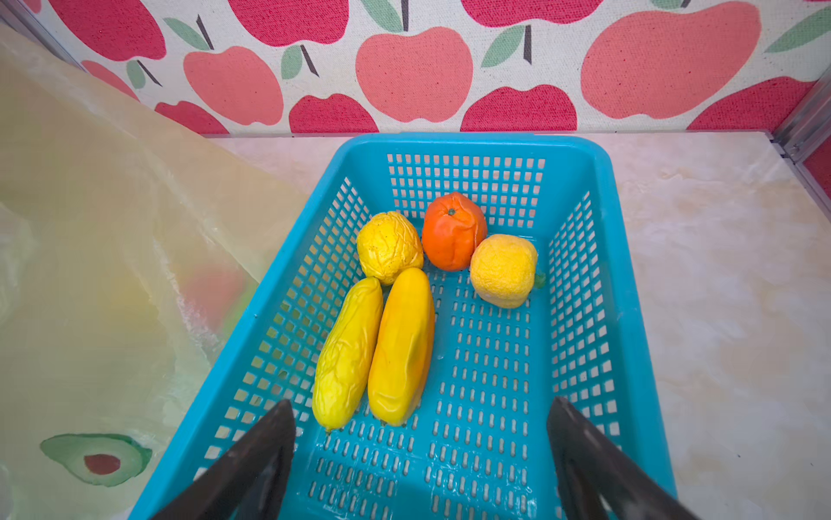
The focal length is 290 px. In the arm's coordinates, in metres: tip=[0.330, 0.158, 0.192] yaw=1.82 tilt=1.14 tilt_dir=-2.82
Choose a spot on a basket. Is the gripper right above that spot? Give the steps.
Basket: pixel (465, 463)
Going straight down, the gripper lands at: (450, 459)
Error right in the image ≈ 0.012 m
Error up in the image ≈ -0.002 m
Image right, in the arm's axes = (cos(yaw), sin(yaw)) = (cos(1.82), sin(1.82)) = (-0.247, 0.969)
Image up, in the arm's axes = (-sin(yaw), cos(yaw)) = (-0.969, -0.247)
Move = error right × image right + error up × image up = 0.012 × (-0.247, 0.969) + (-0.002) × (-0.969, -0.247) = (-0.001, 0.012) m
Goal = tip + move = (0.330, 0.158) + (-0.001, 0.012) = (0.329, 0.170) m
Length of the move = √((-0.001)² + 0.012²) = 0.012 m
Lined up (within 0.02 m)? 0.012 < 0.02, so yes
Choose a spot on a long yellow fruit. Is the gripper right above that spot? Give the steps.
Long yellow fruit: pixel (399, 369)
Going straight down, the gripper lands at: (450, 459)
Error right in the image ≈ -0.034 m
Error up in the image ≈ 0.053 m
Image right, in the arm's axes = (cos(yaw), sin(yaw)) = (cos(1.82), sin(1.82)) = (-0.247, 0.969)
Image up, in the arm's axes = (-sin(yaw), cos(yaw)) = (-0.969, -0.247)
Move = error right × image right + error up × image up = -0.034 × (-0.247, 0.969) + 0.053 × (-0.969, -0.247) = (-0.043, -0.046) m
Goal = tip + move = (0.330, 0.158) + (-0.043, -0.046) = (0.287, 0.112) m
Length of the move = √((-0.043)² + (-0.046)²) = 0.063 m
Lined up (within 0.02 m)? 0.063 ≥ 0.02, so no
